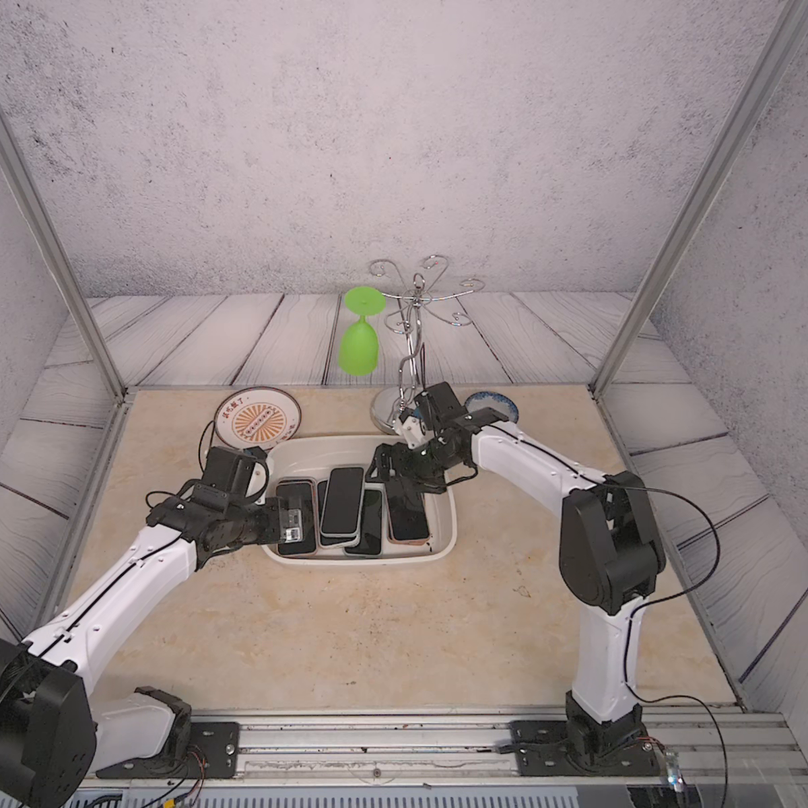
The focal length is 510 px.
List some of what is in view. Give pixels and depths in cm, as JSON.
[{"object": "aluminium base rail", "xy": [417, 749], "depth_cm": 76.1}, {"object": "green plastic wine glass", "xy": [358, 355], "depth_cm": 99.7}]
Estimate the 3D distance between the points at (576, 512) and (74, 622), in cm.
49.5
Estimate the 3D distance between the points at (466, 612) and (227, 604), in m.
0.421
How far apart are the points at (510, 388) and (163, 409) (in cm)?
84.3
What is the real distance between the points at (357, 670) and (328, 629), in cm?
8.1
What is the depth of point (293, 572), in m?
0.934
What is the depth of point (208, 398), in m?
1.231
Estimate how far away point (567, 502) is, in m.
0.541
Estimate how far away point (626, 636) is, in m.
0.576
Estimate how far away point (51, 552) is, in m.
0.989
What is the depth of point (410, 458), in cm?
85.8
